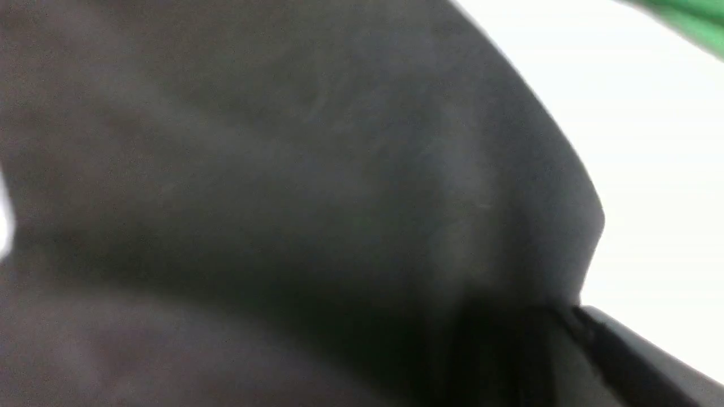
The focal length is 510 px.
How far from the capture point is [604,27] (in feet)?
0.46

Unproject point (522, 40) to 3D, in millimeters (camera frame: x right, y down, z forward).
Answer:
(42, -48, 144)

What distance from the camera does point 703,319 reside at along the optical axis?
124 mm

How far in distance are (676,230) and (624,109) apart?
0.03m

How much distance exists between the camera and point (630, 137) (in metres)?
0.14

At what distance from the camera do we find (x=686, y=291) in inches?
4.96

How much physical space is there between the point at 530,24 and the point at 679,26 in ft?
0.13

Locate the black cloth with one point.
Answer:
(283,198)

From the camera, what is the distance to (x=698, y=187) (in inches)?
5.12

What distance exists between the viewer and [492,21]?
0.481 ft

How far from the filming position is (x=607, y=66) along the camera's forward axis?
0.455 ft

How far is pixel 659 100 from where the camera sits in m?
0.14

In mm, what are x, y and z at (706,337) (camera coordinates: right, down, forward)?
(80, 30, 123)

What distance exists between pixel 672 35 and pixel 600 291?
0.233 ft
